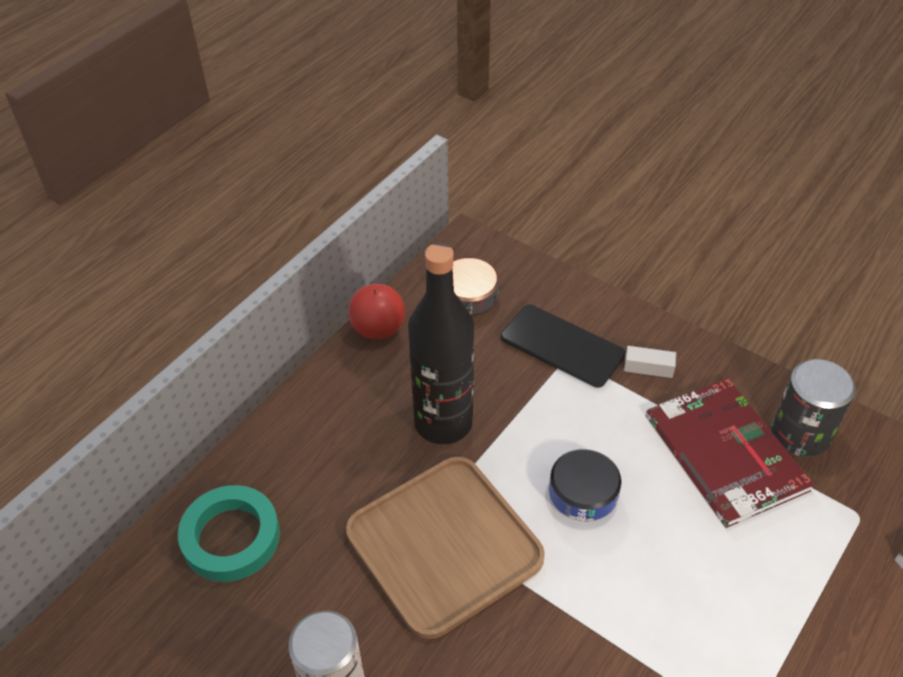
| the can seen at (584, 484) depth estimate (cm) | 117 |
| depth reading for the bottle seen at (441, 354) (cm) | 112 |
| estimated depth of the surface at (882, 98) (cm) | 279 |
